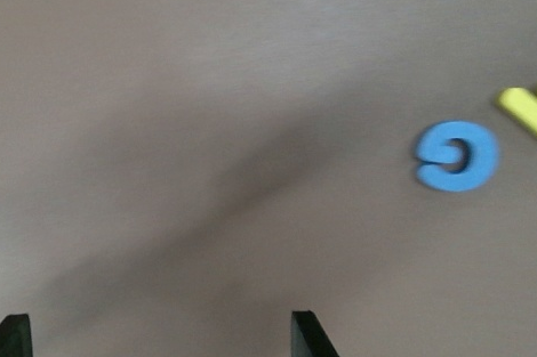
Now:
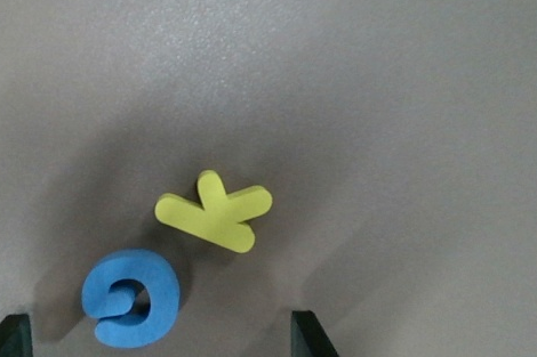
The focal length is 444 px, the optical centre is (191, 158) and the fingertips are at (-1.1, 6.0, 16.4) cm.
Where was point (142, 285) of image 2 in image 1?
[469, 147]
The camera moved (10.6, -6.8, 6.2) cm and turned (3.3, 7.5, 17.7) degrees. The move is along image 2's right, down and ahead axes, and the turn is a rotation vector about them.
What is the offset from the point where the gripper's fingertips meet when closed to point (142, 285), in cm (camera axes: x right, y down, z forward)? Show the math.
In image 1: (469, 147)
Lens distortion: small
Corrected for the turn = (469, 147) rotated by (-3.3, -7.5, -17.7) degrees = (382, 103)
Disparity in x = 382 − 142 = 240 px
Pixels from centre = 382 − 191 = 191 px
Depth = (focal length × move right − pixels from centre × move ahead) ÷ disparity = (444 × 10.6 − 191 × 6.2) ÷ 240 = (4706.4 − 1184.2) ÷ 240 = 3522.2 ÷ 240 = 14.7 cm
Right of the camera = (x − centre x) × depth ÷ focal length = (142 − 191) × 14.7 ÷ 444 = -1.6 cm
Down from the camera = (y − centre y) × depth ÷ focal length = (285 − 158) × 14.7 ÷ 444 = 4.2 cm
Offset = (right, down, depth) − fingertips = (-1.6, 4.2, 14.7) − (-1.1, 6.0, 16.4) = (-0.5, -1.8, -1.7) cm
Between the fingers? no
